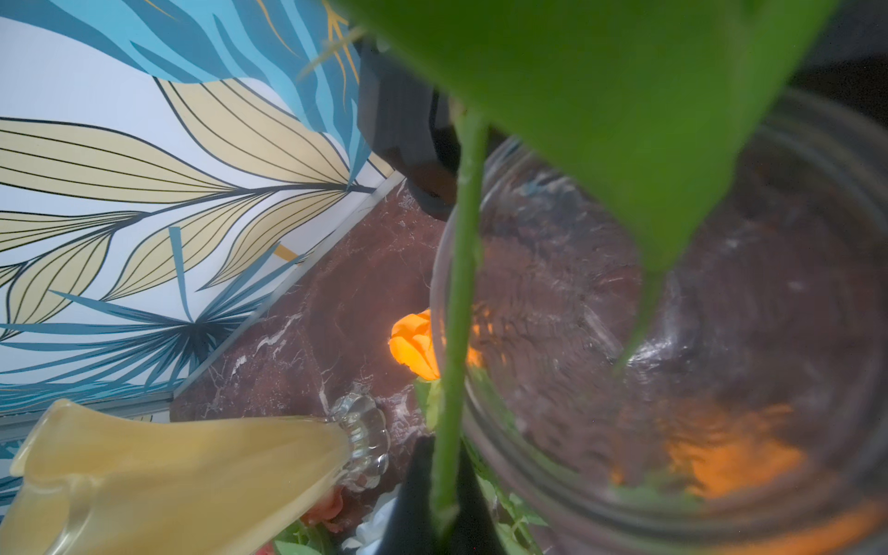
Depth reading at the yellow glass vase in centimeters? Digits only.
14.4
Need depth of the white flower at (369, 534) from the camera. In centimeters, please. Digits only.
25.5
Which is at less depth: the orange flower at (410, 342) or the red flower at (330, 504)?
orange flower
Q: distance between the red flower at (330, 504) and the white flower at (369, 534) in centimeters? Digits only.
9.5
